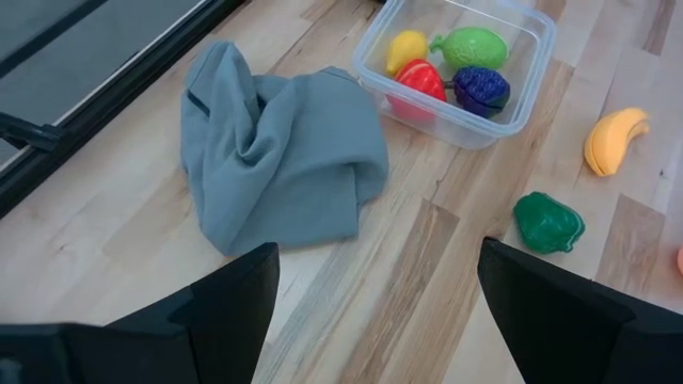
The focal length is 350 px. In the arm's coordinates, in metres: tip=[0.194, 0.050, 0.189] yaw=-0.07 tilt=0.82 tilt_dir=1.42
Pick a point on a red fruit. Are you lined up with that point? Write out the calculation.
Red fruit: at (418, 76)
Spot straight below the gripper: (336, 327)
Offset right in the picture: about 0.074 m
Offset up in the picture: about 0.224 m
Picture right, in the arm's axes = (cos(yaw), sin(yaw)) = (cos(-0.07), sin(-0.07)) = (0.998, -0.070)
Picture up, in the arm's axes = (-sin(yaw), cos(yaw)) = (0.070, 0.998)
Move = offset right * picture right + offset up * picture up = 0.074 * (0.998, -0.070) + 0.224 * (0.070, 0.998) = (0.090, 0.218) m
Goal = tip + move = (0.194, 0.050) + (0.090, 0.218) = (0.284, 0.268) m
Length of the move = sqrt(0.090^2 + 0.218^2) = 0.236 m
Lined up (within 0.02 m)? 0.236 >= 0.02, so no
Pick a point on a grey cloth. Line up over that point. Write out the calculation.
Grey cloth: at (283, 144)
Spot straight below the gripper: (336, 327)
Offset right in the picture: about -0.049 m
Offset up in the picture: about 0.133 m
Picture right, in the arm's axes = (cos(yaw), sin(yaw)) = (cos(-0.07), sin(-0.07)) = (0.998, -0.070)
Picture up, in the arm's axes = (-sin(yaw), cos(yaw)) = (0.070, 0.998)
Move = offset right * picture right + offset up * picture up = -0.049 * (0.998, -0.070) + 0.133 * (0.070, 0.998) = (-0.040, 0.136) m
Goal = tip + move = (0.194, 0.050) + (-0.040, 0.136) = (0.154, 0.186) m
Length of the move = sqrt((-0.040)^2 + 0.136^2) = 0.142 m
Lined up already (within 0.02 m)? 0.142 >= 0.02, so no
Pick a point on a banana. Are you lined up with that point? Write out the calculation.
Banana: at (622, 126)
Spot straight below the gripper: (336, 327)
Offset right in the picture: about 0.288 m
Offset up in the picture: about 0.191 m
Picture right, in the arm's axes = (cos(yaw), sin(yaw)) = (cos(-0.07), sin(-0.07)) = (0.998, -0.070)
Picture up, in the arm's axes = (-sin(yaw), cos(yaw)) = (0.070, 0.998)
Move = offset right * picture right + offset up * picture up = 0.288 * (0.998, -0.070) + 0.191 * (0.070, 0.998) = (0.301, 0.170) m
Goal = tip + move = (0.194, 0.050) + (0.301, 0.170) = (0.495, 0.220) m
Length of the move = sqrt(0.301^2 + 0.170^2) = 0.346 m
Lined up (within 0.02 m)? 0.346 >= 0.02, so no
